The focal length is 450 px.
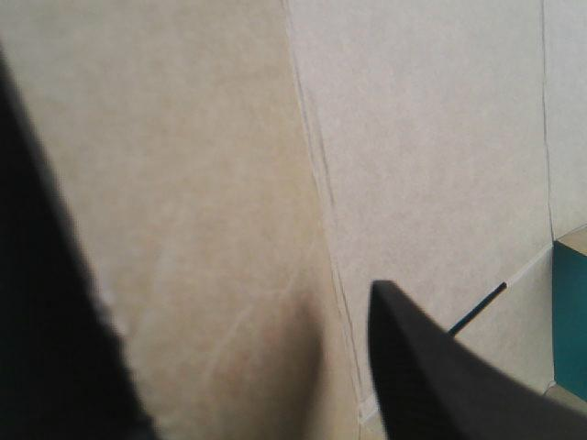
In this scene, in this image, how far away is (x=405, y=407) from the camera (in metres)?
0.09

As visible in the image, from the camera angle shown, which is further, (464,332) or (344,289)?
(464,332)

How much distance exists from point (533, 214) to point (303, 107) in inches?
7.30

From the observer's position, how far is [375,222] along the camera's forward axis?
179 millimetres

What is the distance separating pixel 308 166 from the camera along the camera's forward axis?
149mm

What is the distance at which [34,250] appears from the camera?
0.324ft

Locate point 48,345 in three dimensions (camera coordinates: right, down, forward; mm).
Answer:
(-54, 33, 103)

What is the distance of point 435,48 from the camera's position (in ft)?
0.63

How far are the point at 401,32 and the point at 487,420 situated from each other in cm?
14.9

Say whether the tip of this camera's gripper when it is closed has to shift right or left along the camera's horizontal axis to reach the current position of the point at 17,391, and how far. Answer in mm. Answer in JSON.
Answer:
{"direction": "left", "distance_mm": 62}

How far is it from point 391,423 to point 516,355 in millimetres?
210

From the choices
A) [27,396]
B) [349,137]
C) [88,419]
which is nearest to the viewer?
[88,419]

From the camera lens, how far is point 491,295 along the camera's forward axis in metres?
0.24

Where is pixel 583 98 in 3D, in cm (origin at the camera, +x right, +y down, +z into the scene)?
(18.8, -6.4, 29.4)

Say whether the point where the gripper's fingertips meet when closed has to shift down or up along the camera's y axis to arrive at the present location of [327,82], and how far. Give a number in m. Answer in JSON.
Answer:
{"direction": "up", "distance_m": 0.071}

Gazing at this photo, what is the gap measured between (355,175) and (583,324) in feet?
0.73

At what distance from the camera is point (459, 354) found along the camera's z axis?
8.1 cm

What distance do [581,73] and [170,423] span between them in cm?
31.6

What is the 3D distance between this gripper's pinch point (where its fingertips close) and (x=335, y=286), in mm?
50

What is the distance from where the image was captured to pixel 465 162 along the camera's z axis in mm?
215

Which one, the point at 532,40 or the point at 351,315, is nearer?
the point at 351,315

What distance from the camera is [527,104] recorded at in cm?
24.8

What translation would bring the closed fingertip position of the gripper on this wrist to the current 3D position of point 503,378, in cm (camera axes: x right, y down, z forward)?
(3.2, -0.3, -4.7)

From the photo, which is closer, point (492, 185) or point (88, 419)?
point (88, 419)

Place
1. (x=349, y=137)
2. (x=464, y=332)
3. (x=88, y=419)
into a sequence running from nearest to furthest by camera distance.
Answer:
(x=88, y=419), (x=349, y=137), (x=464, y=332)

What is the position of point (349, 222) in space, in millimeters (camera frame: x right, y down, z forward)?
(22, 9, 170)

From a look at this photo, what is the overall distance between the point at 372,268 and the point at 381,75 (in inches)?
2.95
